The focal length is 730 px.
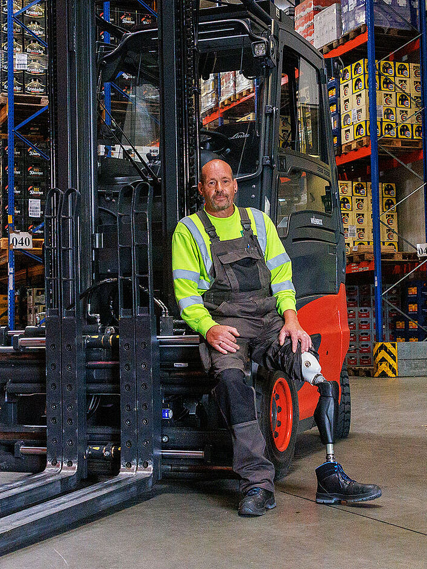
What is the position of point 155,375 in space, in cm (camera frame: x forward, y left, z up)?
(347, 28, -44)

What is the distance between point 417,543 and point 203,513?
97cm

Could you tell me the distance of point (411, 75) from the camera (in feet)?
37.5

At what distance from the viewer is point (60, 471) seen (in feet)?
11.6

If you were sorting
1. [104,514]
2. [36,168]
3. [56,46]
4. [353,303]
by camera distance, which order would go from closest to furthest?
[104,514], [56,46], [36,168], [353,303]

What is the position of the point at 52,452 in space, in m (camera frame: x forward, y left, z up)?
(3.56, 0.79, -0.83)

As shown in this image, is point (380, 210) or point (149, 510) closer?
point (149, 510)

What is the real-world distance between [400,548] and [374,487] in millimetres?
655

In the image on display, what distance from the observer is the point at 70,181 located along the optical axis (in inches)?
159

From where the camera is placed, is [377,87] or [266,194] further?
[377,87]

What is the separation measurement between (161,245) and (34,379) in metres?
1.03

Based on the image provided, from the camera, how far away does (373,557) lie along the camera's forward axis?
102 inches

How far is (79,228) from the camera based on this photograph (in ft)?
12.4

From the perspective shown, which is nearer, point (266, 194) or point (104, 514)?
point (104, 514)

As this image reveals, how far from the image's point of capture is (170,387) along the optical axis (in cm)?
357

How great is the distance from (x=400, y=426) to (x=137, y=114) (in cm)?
325

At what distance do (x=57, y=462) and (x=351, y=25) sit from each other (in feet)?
31.9

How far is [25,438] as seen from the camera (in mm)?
3770

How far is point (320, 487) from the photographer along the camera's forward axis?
3444mm

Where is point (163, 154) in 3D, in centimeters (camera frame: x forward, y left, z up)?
(404, 28, 72)

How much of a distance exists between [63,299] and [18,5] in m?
7.77

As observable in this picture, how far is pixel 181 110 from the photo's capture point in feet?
13.1

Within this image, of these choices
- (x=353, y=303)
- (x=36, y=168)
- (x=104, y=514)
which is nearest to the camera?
(x=104, y=514)
